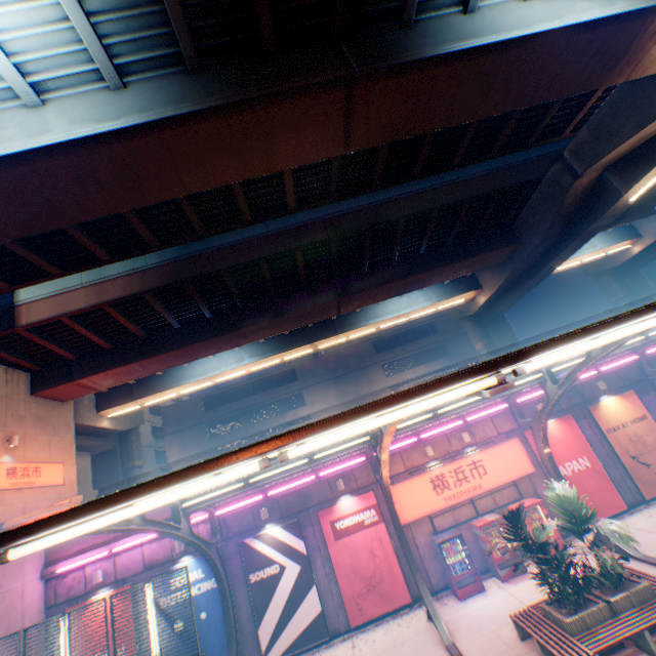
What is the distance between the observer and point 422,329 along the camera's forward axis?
41.0 metres

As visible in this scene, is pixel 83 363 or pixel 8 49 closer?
pixel 8 49

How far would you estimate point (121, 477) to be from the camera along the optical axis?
77.7 feet

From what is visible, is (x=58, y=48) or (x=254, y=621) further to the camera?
(x=254, y=621)

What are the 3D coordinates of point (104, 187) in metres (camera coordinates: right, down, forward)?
(-5.43, -3.42, 7.95)

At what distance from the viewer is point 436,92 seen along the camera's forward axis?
28.3ft

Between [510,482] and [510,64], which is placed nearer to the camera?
[510,64]

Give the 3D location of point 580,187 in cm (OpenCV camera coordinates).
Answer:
(1199, -669, 1556)

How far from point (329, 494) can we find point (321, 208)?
13.4 metres

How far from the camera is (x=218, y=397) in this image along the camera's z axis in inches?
1510

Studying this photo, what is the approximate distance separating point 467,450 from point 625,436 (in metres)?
7.61

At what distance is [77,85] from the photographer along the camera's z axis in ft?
24.1

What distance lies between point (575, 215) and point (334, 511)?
19.0 meters

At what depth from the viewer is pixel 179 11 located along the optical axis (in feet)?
21.5

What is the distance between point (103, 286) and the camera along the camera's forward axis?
47.1 feet

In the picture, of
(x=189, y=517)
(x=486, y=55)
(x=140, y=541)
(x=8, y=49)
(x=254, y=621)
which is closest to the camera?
(x=8, y=49)

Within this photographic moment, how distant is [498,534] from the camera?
537 inches

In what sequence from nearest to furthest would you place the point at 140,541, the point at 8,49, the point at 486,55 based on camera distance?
the point at 8,49
the point at 486,55
the point at 140,541

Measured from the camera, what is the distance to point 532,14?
8.37 m

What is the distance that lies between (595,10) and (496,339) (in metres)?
22.2

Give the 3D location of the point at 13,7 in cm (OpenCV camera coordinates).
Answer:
(-571, -583, 596)

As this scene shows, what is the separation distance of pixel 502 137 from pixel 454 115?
5005mm

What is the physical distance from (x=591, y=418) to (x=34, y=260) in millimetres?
24101
